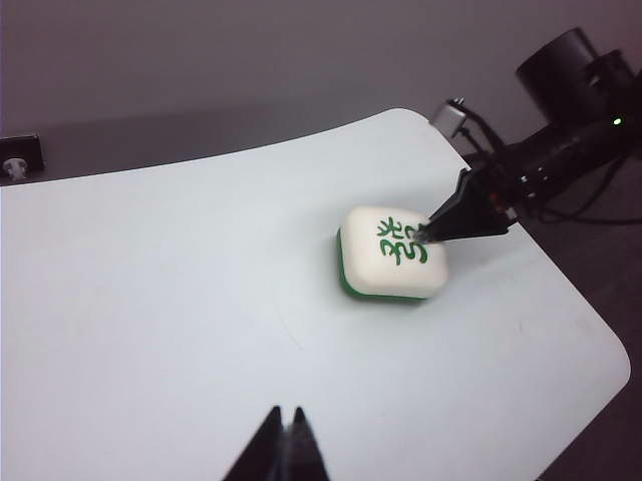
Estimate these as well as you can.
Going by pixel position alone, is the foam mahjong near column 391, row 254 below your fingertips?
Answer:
No.
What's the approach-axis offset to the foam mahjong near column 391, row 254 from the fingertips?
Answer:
30.4 cm.
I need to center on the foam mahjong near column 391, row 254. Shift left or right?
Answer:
Right.
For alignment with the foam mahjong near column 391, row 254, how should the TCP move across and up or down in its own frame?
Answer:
6.5 cm to the right, then 13.8 cm down.
